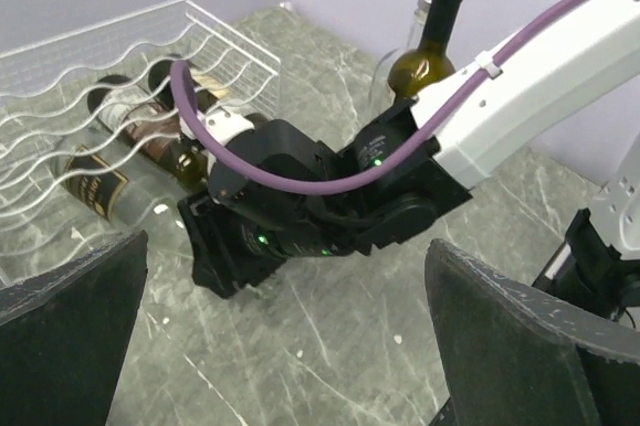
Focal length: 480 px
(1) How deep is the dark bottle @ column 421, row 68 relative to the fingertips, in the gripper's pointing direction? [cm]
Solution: approximately 32.8 cm
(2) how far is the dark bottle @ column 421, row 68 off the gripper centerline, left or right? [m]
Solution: 0.124 m right
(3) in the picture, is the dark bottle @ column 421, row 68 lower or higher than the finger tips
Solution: higher
